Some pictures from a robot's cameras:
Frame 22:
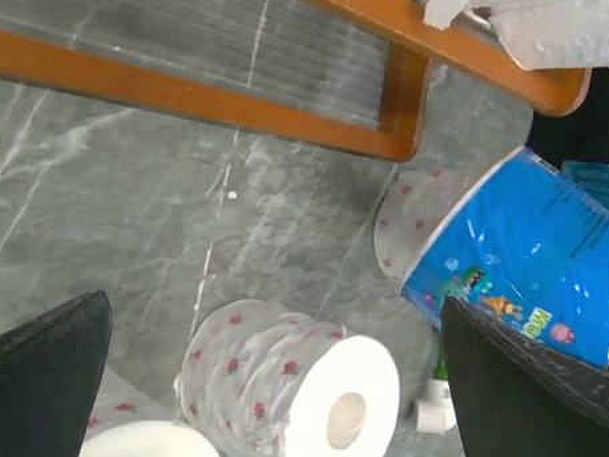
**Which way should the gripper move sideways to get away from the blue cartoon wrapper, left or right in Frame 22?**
Left.

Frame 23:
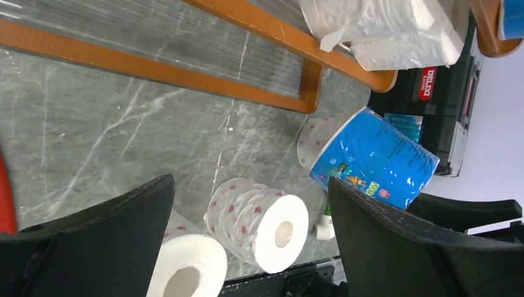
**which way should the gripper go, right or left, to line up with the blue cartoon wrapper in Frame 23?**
Right.

